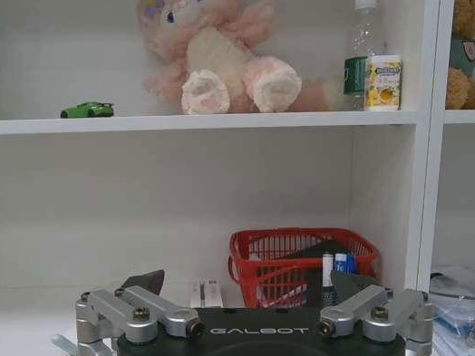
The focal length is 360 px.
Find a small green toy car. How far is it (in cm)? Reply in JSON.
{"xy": [88, 109], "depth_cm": 51.0}
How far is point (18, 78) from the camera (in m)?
0.68
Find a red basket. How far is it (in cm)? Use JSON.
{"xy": [271, 283], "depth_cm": 58.8}
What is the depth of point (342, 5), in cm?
67.4
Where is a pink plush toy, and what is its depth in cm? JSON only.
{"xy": [195, 24], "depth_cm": 57.5}
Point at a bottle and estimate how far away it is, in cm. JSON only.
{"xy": [366, 38], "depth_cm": 55.6}
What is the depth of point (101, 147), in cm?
71.1
